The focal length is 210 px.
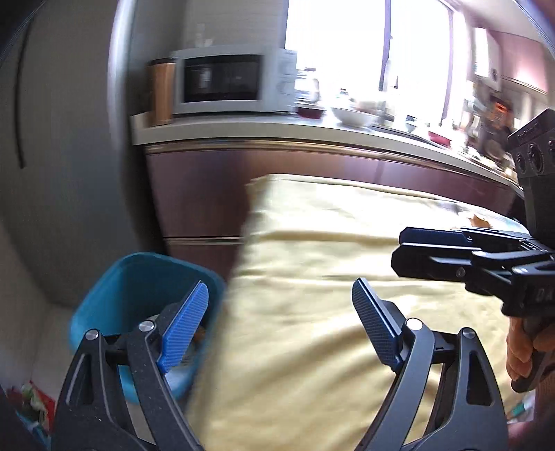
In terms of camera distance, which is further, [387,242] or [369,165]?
[369,165]

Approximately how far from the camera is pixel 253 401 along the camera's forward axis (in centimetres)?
10.4

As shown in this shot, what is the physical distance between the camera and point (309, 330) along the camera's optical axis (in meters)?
0.155

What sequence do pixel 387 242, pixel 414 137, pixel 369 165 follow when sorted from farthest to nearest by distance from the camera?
pixel 414 137 → pixel 369 165 → pixel 387 242

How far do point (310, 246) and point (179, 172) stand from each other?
459 mm

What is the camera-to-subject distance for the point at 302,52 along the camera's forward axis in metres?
0.903

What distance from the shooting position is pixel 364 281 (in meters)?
0.103

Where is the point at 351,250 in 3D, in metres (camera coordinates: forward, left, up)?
(0.244, -0.086, -0.031)

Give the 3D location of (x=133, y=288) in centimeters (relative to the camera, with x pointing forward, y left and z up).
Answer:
(27.1, 23.1, -10.1)

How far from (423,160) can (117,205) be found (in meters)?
1.008

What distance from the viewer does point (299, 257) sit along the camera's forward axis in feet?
0.745

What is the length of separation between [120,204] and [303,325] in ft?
1.806

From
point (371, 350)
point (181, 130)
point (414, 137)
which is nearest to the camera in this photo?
point (371, 350)

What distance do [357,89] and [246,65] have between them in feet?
2.469

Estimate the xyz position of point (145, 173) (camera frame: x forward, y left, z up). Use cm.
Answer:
(54.6, 41.0, 15.6)

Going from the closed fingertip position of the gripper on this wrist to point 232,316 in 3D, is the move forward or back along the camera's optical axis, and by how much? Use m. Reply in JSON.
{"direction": "forward", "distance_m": 0.032}

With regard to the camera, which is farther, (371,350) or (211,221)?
(211,221)

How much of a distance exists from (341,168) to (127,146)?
0.616 metres

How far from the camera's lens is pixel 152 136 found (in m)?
0.457

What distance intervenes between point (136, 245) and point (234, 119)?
466mm

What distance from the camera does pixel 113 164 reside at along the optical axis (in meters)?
0.393

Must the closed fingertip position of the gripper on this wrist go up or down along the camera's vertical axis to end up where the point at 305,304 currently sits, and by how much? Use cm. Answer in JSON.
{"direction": "down", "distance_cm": 3.5}

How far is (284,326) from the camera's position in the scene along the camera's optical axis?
15.7 cm

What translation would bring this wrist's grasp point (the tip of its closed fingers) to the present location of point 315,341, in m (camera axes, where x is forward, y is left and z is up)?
(0.014, -0.028, -0.055)

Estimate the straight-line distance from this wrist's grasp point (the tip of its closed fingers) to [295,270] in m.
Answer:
0.084

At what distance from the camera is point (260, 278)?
0.198 metres
